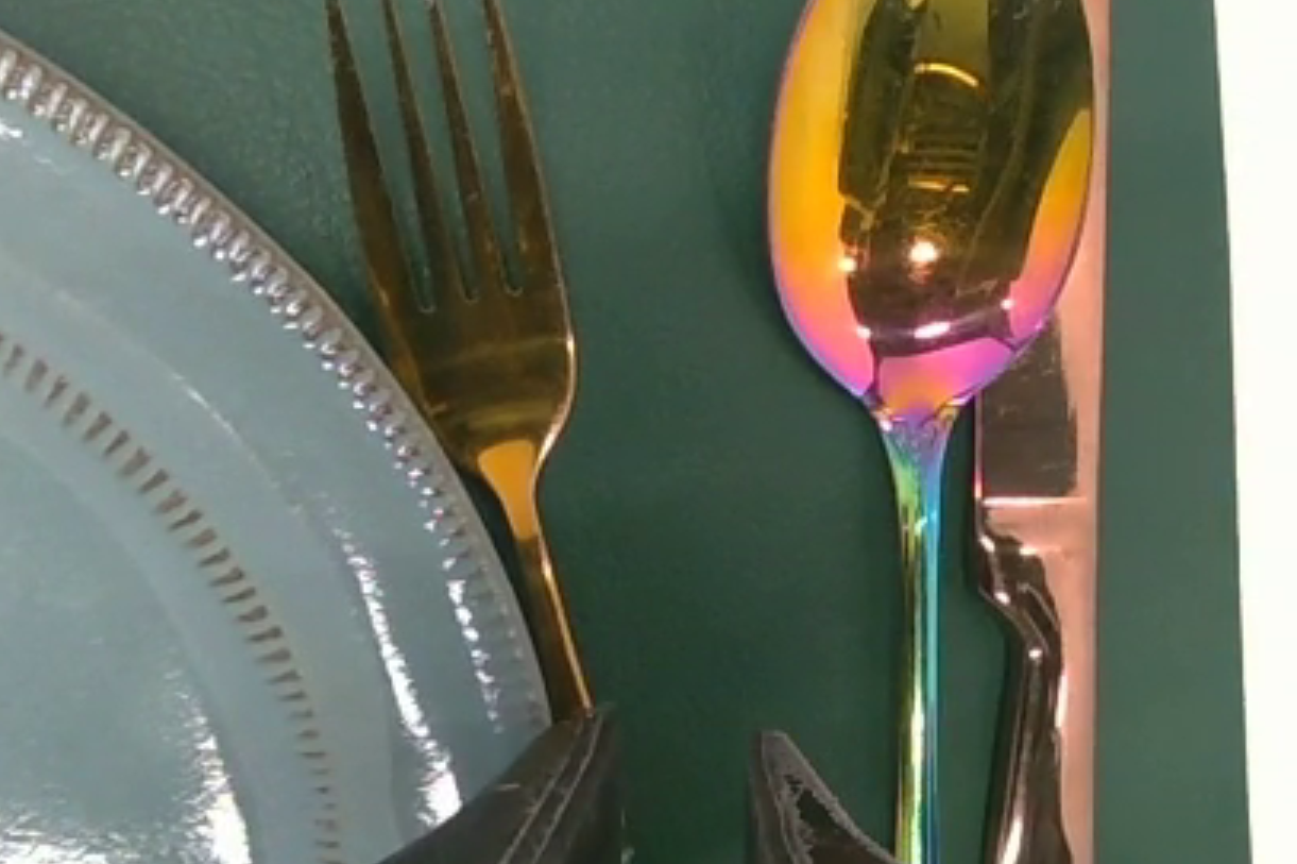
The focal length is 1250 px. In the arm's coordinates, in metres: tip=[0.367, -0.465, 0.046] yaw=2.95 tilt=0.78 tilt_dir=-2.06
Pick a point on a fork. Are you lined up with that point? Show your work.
Fork: pixel (482, 345)
Going straight down, the gripper lands at: (629, 700)
Offset right in the picture ~ -0.021 m
Offset up in the picture ~ 0.048 m
Picture right, in the arm's axes = (cos(yaw), sin(yaw)) = (cos(2.95), sin(2.95)) = (-0.982, 0.190)
Picture up, in the arm's axes = (-sin(yaw), cos(yaw)) = (-0.190, -0.982)
Move = offset right * picture right + offset up * picture up = -0.021 * (-0.982, 0.190) + 0.048 * (-0.190, -0.982) = (0.012, -0.051) m
Target = tip + move = (0.367, -0.465) + (0.012, -0.051) = (0.379, -0.516) m
Distance to move = sqrt(0.012**2 + (-0.051)**2) = 0.052 m
Lined up (within 0.02 m)? 0.052 >= 0.02, so no
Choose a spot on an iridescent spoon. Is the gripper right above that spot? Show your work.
Iridescent spoon: pixel (935, 106)
Going straight down, the gripper lands at: (629, 700)
Offset right in the picture ~ 0.028 m
Offset up in the picture ~ 0.074 m
Picture right, in the arm's axes = (cos(yaw), sin(yaw)) = (cos(2.95), sin(2.95)) = (-0.982, 0.190)
Picture up, in the arm's axes = (-sin(yaw), cos(yaw)) = (-0.190, -0.982)
Move = offset right * picture right + offset up * picture up = 0.028 * (-0.982, 0.190) + 0.074 * (-0.190, -0.982) = (-0.042, -0.067) m
Target = tip + move = (0.367, -0.465) + (-0.042, -0.067) = (0.325, -0.532) m
Distance to move = sqrt((-0.042)**2 + (-0.067)**2) = 0.079 m
Lined up (within 0.02 m)? 0.079 >= 0.02, so no
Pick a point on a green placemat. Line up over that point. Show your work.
Green placemat: pixel (721, 527)
Going straight down, the gripper lands at: (629, 700)
Offset right in the picture ~ 0.013 m
Offset up in the picture ~ 0.024 m
Picture right, in the arm's axes = (cos(yaw), sin(yaw)) = (cos(2.95), sin(2.95)) = (-0.982, 0.190)
Picture up, in the arm's axes = (-sin(yaw), cos(yaw)) = (-0.190, -0.982)
Move = offset right * picture right + offset up * picture up = 0.013 * (-0.982, 0.190) + 0.024 * (-0.190, -0.982) = (-0.017, -0.021) m
Target = tip + move = (0.367, -0.465) + (-0.017, -0.021) = (0.350, -0.486) m
Distance to move = sqrt((-0.017)**2 + (-0.021)**2) = 0.027 m
Already lined up (within 0.02 m)? 0.027 >= 0.02, so no
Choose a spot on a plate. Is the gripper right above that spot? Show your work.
Plate: pixel (100, 623)
Going straight down, the gripper lands at: (629, 700)
Offset right in the picture ~ -0.066 m
Offset up in the picture ~ 0.015 m
Picture right, in the arm's axes = (cos(yaw), sin(yaw)) = (cos(2.95), sin(2.95)) = (-0.982, 0.190)
Picture up, in the arm's axes = (-sin(yaw), cos(yaw)) = (-0.190, -0.982)
Move = offset right * picture right + offset up * picture up = -0.066 * (-0.982, 0.190) + 0.015 * (-0.190, -0.982) = (0.062, -0.027) m
Target = tip + move = (0.367, -0.465) + (0.062, -0.027) = (0.429, -0.492) m
Distance to move = sqrt(0.062**2 + (-0.027)**2) = 0.068 m
Lined up (within 0.02 m)? 0.068 >= 0.02, so no
